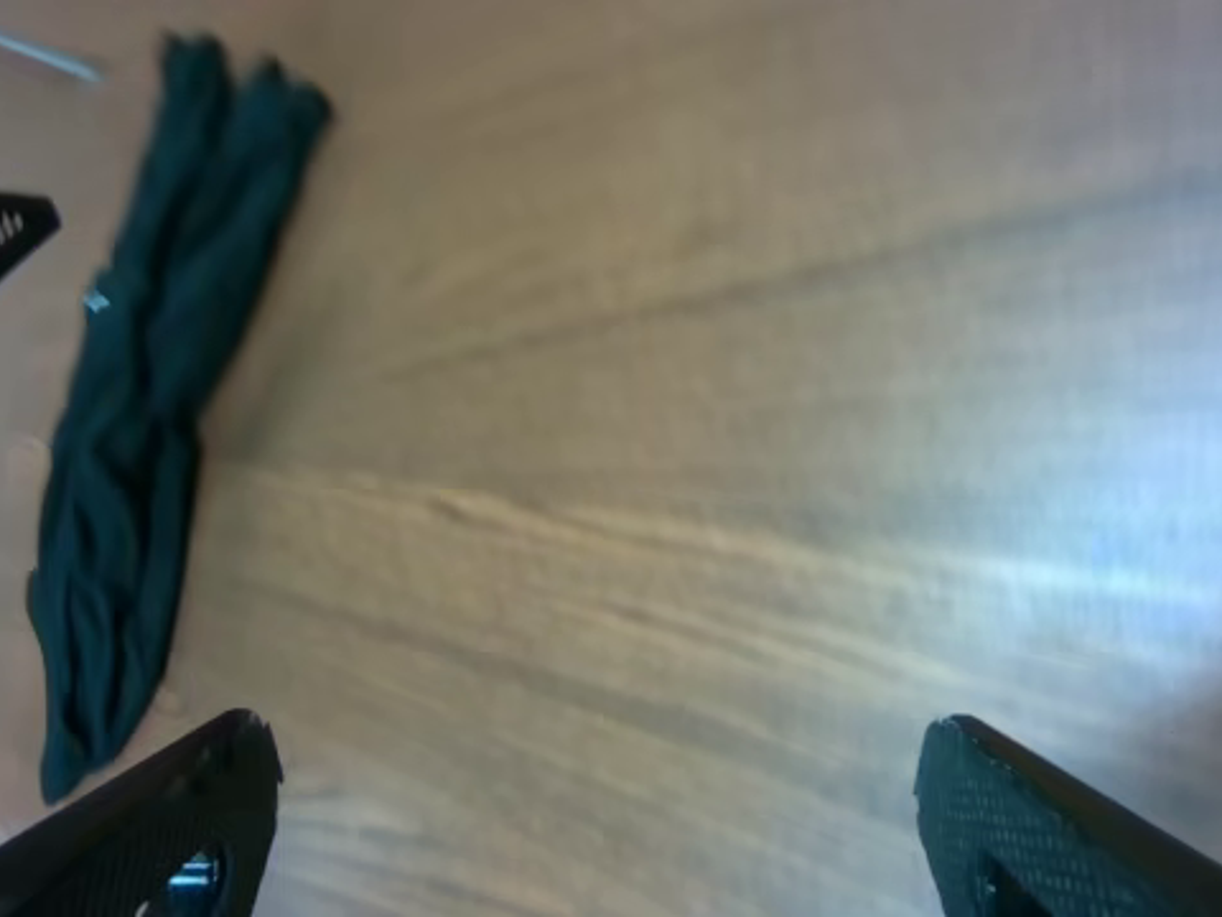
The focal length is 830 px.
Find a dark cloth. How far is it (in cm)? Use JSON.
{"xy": [227, 156], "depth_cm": 58.3}
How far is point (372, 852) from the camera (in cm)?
41.7
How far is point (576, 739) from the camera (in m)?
0.346
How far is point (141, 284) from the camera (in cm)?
61.7
